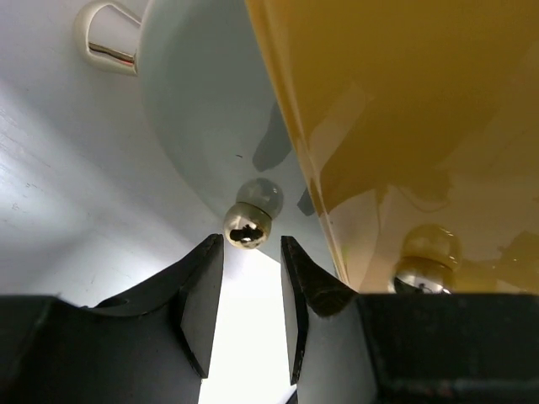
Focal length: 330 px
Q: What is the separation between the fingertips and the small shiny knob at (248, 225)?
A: 9 mm.
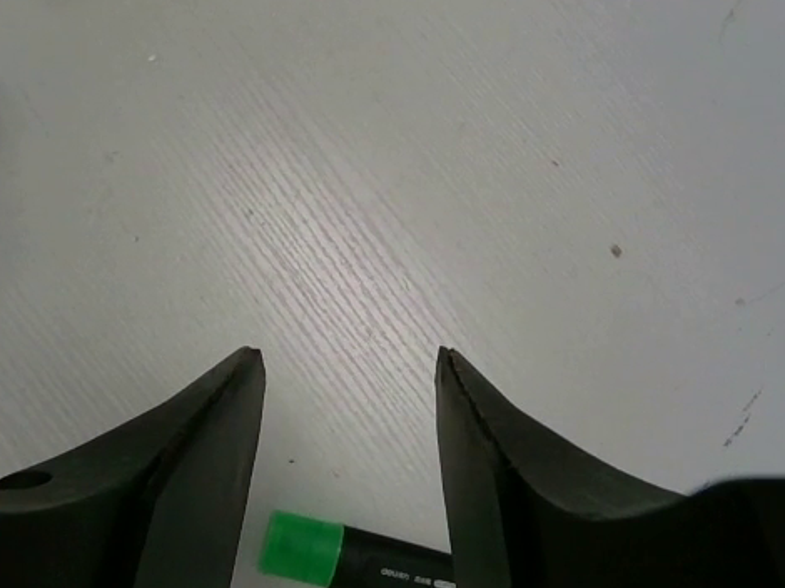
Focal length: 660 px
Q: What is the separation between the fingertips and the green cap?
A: 163 mm.
